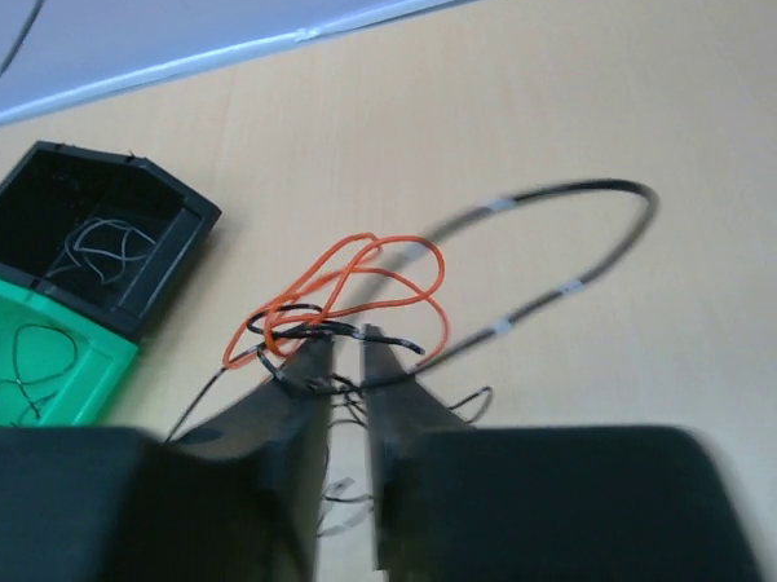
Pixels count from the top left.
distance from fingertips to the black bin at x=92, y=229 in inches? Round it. 16 inches
